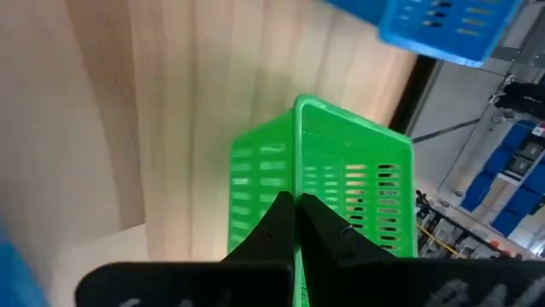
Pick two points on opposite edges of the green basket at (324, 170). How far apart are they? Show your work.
True span ≈ 11.0 cm
Edges: (231, 172), (412, 177)
Span in pixels = √((412 - 231)² + (177 - 172)²) = 181 px
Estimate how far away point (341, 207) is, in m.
0.191
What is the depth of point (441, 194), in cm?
401.9
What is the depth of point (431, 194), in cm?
385.5
